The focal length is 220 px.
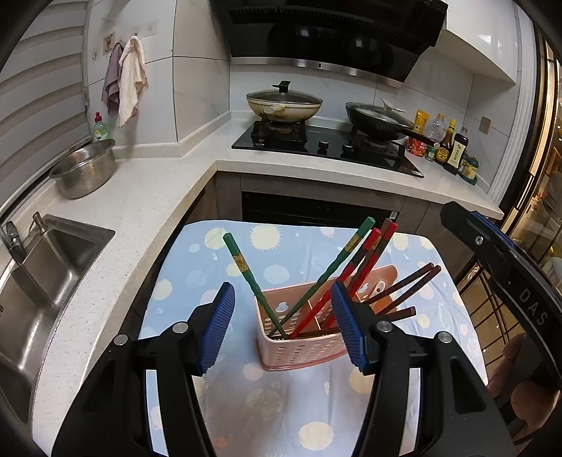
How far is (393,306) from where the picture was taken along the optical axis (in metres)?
0.199

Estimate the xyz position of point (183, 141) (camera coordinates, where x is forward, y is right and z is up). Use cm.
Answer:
(65.1, -33.8, 29.9)

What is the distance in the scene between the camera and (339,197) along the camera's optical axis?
71.6 cm

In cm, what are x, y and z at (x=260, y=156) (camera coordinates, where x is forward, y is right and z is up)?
(68.6, -6.8, 23.4)

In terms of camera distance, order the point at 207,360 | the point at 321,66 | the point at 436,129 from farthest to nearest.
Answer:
the point at 436,129 → the point at 321,66 → the point at 207,360

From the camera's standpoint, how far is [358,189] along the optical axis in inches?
27.05

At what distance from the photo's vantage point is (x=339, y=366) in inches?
10.99

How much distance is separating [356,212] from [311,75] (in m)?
0.759

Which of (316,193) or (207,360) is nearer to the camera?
(207,360)

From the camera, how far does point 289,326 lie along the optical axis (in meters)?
0.270

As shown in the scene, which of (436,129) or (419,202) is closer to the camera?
(419,202)

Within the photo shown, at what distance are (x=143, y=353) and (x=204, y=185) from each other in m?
0.588

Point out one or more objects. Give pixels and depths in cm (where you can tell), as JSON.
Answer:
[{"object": "steel colander bowl", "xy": [84, 172]}, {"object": "pink slotted basket", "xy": [301, 346], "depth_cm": 19.9}, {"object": "blue dotted cloth", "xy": [288, 253], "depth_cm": 44.7}, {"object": "sink", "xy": [38, 266]}, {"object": "white L-shaped counter", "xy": [140, 196], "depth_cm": 47.3}]

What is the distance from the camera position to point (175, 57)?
1.475 feet

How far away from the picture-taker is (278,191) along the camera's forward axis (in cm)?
72.3

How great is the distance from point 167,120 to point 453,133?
53.00 inches

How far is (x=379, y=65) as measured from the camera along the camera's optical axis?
0.739m

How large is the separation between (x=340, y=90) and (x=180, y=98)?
805 mm
